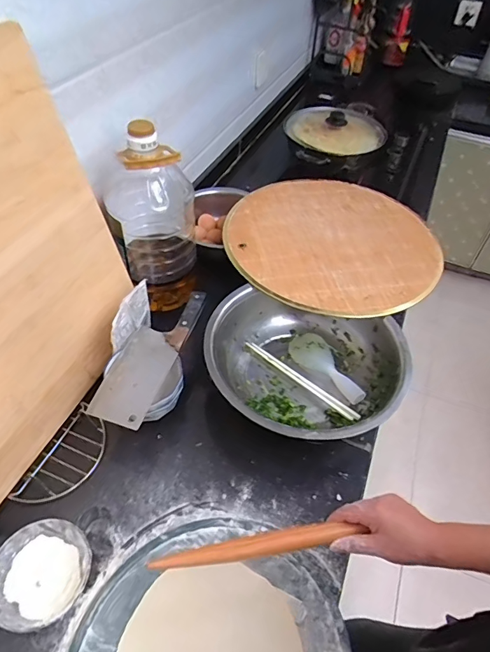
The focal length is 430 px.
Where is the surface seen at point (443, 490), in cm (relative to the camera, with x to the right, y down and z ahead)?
(74.5, 62.0, 160.0)

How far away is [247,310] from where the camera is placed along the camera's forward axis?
830mm

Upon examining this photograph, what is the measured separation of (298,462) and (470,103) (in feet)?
5.320

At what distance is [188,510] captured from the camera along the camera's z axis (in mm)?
635

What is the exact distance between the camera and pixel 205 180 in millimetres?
1405

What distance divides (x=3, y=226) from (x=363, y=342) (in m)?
0.623

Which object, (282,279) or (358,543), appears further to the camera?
(282,279)

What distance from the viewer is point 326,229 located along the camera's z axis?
91.6 cm

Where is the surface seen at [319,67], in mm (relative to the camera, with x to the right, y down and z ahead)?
(305, -1056, 1739)

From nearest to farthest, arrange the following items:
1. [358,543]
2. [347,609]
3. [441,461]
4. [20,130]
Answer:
[358,543] < [20,130] < [347,609] < [441,461]

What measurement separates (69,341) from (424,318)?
5.522 ft

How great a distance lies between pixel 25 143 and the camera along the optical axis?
0.557 metres

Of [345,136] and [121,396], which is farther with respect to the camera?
[345,136]

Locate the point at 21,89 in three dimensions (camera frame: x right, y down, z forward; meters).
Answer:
(-0.278, -0.296, 0.532)

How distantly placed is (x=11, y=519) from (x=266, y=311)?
542 mm

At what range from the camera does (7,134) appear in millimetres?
534

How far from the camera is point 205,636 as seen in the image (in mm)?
516

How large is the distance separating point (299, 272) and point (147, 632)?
60.7 centimetres

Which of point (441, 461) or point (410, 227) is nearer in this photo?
point (410, 227)

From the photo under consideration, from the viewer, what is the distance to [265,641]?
0.524 metres

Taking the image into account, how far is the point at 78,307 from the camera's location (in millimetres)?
703

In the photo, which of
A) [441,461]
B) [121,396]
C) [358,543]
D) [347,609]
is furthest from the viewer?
[441,461]

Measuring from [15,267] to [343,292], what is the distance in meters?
0.549
